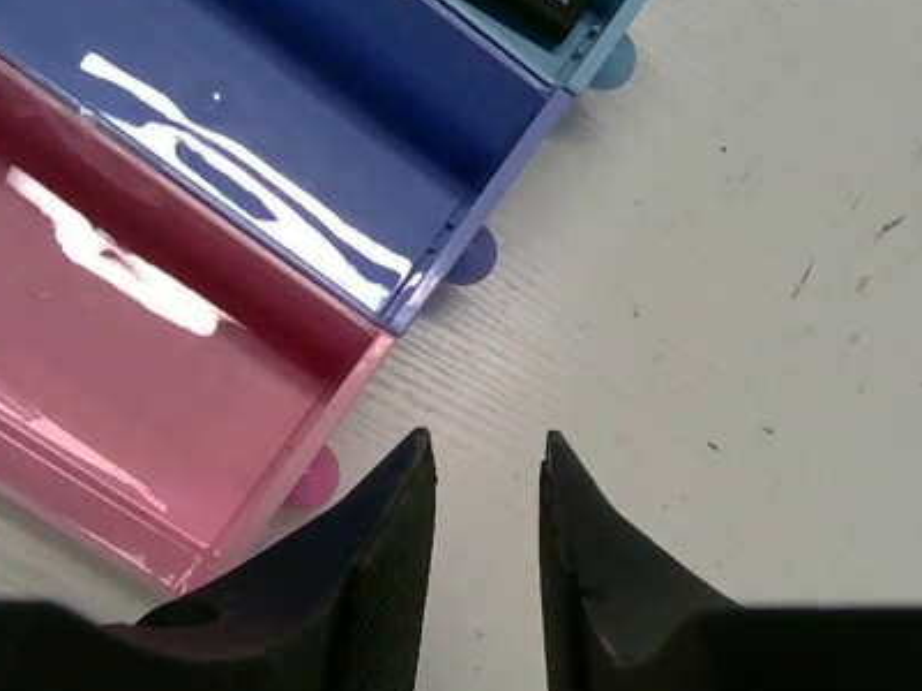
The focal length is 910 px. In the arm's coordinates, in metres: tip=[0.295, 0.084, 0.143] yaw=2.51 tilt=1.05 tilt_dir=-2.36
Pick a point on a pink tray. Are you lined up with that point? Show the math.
Pink tray: at (3, 282)
Spot straight below the gripper: (390, 464)
Gap right in the image ≈ -0.110 m
Gap up in the image ≈ 0.049 m
Image right, in the arm's axes = (cos(yaw), sin(yaw)) = (cos(2.51), sin(2.51)) = (-0.807, 0.590)
Image up, in the arm's axes = (-sin(yaw), cos(yaw)) = (-0.590, -0.807)
Move = gap right × image right + gap up × image up = -0.110 × (-0.807, 0.590) + 0.049 × (-0.590, -0.807) = (0.060, -0.104) m
Goal = tip + move = (0.295, 0.084) + (0.060, -0.104) = (0.355, -0.020) m
Distance to move = √(0.060² + (-0.104)²) = 0.120 m
Lined up (within 0.02 m)? 0.120 ≥ 0.02, so no
